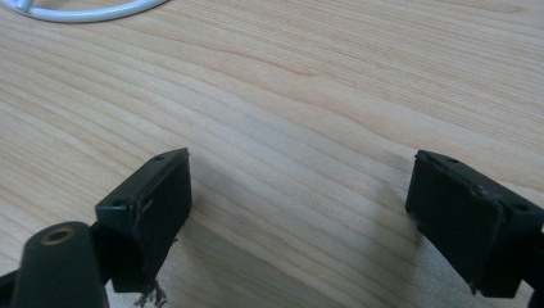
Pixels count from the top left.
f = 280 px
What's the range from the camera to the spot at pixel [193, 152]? ~0.123 m
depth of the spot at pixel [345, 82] ~0.139 m
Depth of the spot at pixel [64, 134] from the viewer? ~0.125 m
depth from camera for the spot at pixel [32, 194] ~0.113 m
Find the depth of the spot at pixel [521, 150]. ~0.121 m
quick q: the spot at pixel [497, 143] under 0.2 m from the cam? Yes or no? yes
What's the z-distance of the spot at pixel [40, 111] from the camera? ~0.131 m
